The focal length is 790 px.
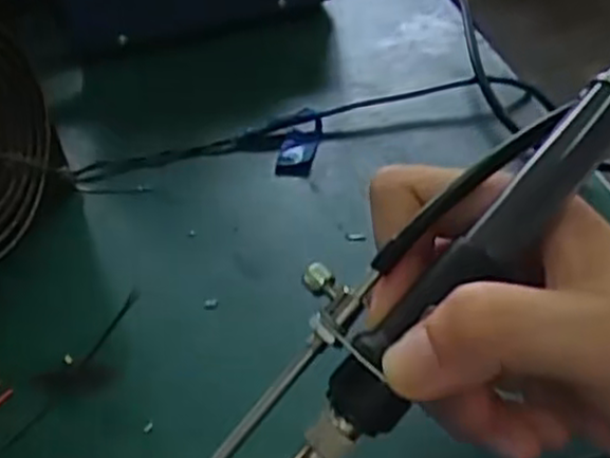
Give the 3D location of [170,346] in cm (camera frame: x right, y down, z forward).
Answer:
(-5.2, 4.5, 30.5)

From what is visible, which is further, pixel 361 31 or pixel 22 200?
pixel 361 31

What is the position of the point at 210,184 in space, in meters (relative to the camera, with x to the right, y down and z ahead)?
(-0.047, -0.022, 0.393)

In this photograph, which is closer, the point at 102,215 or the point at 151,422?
the point at 151,422

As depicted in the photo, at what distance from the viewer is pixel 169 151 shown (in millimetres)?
420

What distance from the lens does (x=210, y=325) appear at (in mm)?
313

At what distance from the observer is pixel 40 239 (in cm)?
37.2

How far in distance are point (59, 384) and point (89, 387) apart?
0.53 inches

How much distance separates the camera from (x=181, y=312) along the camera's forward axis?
0.318 meters

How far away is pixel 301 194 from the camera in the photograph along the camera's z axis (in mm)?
377

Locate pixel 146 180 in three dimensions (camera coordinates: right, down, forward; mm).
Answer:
(-82, -25, 403)

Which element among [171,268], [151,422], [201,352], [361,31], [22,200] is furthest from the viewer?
[361,31]

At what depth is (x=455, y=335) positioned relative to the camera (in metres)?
0.176

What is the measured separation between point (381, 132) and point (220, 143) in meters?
0.084

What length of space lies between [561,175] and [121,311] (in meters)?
0.190

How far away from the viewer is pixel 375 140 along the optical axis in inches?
15.93

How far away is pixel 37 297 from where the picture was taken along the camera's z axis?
0.339m

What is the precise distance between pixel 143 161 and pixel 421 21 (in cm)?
21.1

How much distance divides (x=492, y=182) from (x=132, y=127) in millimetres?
316

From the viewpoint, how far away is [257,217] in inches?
14.36

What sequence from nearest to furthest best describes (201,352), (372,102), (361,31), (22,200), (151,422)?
(151,422)
(201,352)
(22,200)
(372,102)
(361,31)

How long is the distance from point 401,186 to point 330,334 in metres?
0.043

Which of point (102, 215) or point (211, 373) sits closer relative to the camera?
point (211, 373)
